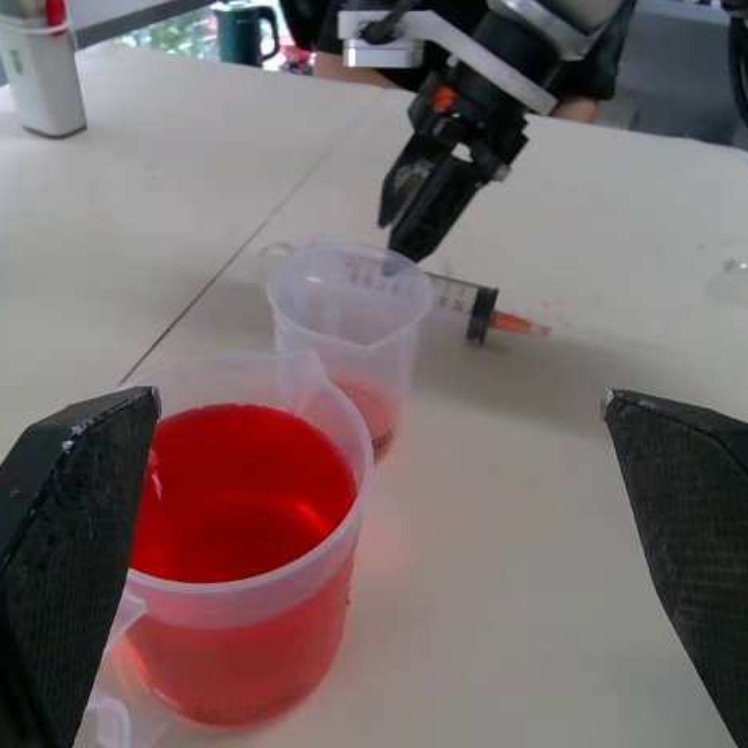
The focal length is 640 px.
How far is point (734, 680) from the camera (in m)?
0.07
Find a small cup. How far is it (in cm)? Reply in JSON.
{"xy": [349, 302], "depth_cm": 31.2}
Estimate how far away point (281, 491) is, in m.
0.24
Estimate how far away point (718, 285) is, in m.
0.46
